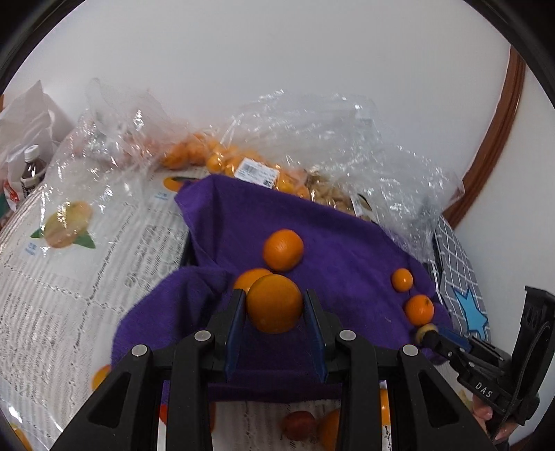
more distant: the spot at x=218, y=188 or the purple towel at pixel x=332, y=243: purple towel at pixel x=332, y=243
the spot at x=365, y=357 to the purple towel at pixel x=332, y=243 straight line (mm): 226
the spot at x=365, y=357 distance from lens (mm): 64
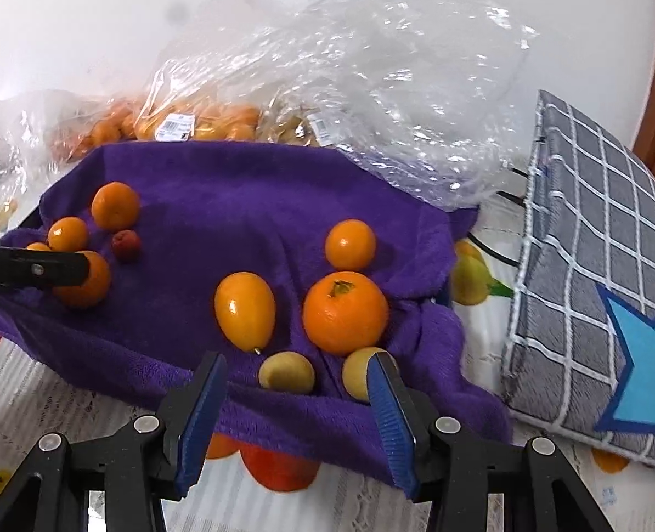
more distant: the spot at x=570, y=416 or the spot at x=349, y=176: spot at x=349, y=176
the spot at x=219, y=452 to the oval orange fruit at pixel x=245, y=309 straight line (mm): 73
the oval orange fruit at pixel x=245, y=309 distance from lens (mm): 164
